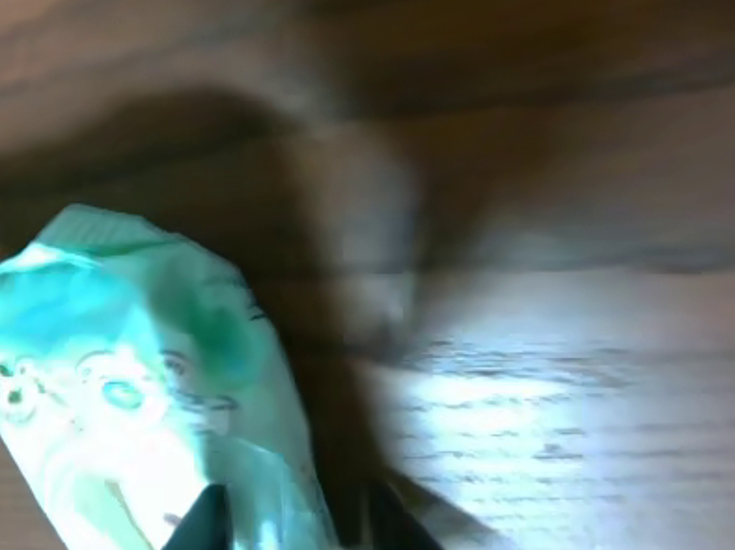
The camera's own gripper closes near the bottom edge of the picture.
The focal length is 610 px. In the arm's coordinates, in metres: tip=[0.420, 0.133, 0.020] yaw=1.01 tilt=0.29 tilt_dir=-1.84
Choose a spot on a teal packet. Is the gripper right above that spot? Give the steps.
Teal packet: at (107, 332)
Going straight down, the gripper lands at: (276, 531)
Offset right in the image ≈ -0.027 m
Offset up in the image ≈ 0.030 m
Image right, in the arm's axes = (cos(yaw), sin(yaw)) = (cos(1.01), sin(1.01)) = (0.532, 0.847)
Image up, in the arm's axes = (-sin(yaw), cos(yaw)) = (-0.847, 0.532)
Move = offset right · image right + offset up · image up = -0.027 · (0.532, 0.847) + 0.030 · (-0.847, 0.532) = (-0.040, -0.007) m
Goal = tip + move = (0.420, 0.133) + (-0.040, -0.007) = (0.380, 0.126) m
Distance to move = √((-0.040)² + (-0.007)²) = 0.041 m
Lined up (within 0.02 m)? 0.041 ≥ 0.02, so no
